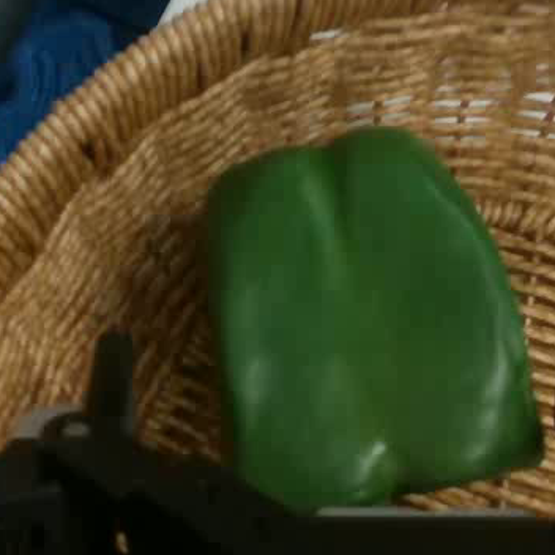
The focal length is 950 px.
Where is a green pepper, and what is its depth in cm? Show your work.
Location: (374, 346)
Opposite edges: (331, 143), (396, 494)
Apparent size = √((396 − 331)² + (494 − 143)²) = 357 px
Physical size ≈ 7.2 cm
Depth = focal length × physical size ÷ apparent size = 950 × 7.2 ÷ 357 = 19.2 cm
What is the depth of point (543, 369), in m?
0.240
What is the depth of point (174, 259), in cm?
23.9
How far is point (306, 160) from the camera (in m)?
0.202
